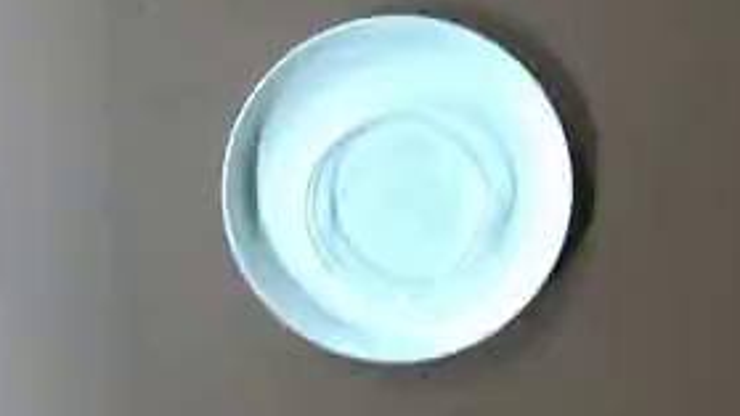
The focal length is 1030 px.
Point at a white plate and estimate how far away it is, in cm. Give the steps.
Pixel: (399, 165)
Endpoints: (224, 189), (571, 189)
Size in pixels = 571 - 224 = 347 px
Physical size: about 18.2 cm
Depth = focal length * physical size / size in pixels = 1030 * 18.2 / 347 = 54.0 cm
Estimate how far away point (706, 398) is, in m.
0.568
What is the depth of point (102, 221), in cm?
56.7
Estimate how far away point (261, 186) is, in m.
0.556
